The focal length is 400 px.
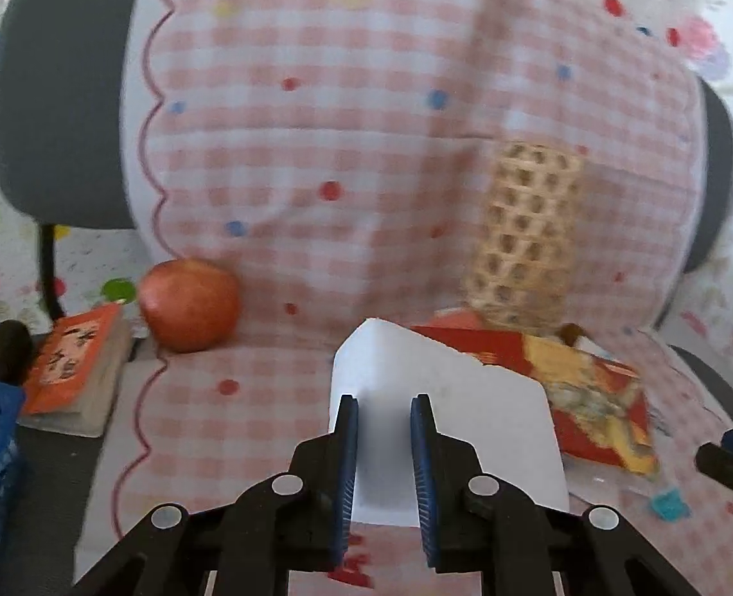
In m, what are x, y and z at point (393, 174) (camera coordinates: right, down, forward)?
(0.018, -0.086, 0.267)

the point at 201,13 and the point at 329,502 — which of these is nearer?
the point at 329,502

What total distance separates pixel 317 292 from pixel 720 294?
68.5 centimetres

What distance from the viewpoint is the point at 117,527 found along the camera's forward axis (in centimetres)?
15.6

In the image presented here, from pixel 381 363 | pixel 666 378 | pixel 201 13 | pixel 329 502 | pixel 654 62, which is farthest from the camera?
pixel 666 378

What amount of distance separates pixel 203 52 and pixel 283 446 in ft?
0.861

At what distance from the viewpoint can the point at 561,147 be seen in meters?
0.287

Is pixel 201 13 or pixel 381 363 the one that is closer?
pixel 381 363

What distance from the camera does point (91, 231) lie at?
387 millimetres

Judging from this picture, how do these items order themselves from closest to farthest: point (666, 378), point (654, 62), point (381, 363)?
point (381, 363) < point (654, 62) < point (666, 378)

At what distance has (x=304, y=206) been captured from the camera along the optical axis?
27.5 centimetres

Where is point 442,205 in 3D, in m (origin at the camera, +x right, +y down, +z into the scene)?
(0.059, -0.072, 0.298)

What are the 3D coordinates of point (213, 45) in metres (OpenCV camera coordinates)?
(-0.105, -0.170, 0.214)

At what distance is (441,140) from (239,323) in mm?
214

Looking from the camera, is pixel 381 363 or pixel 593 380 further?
pixel 593 380

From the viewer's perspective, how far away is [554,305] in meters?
0.271

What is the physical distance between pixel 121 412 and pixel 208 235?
145mm

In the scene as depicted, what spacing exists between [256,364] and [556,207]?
237mm

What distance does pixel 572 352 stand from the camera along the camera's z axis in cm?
25.7

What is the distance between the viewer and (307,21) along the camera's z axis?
0.711 feet

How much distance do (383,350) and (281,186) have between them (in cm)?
18.3

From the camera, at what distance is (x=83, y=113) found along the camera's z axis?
0.693ft

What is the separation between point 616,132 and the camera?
294 mm
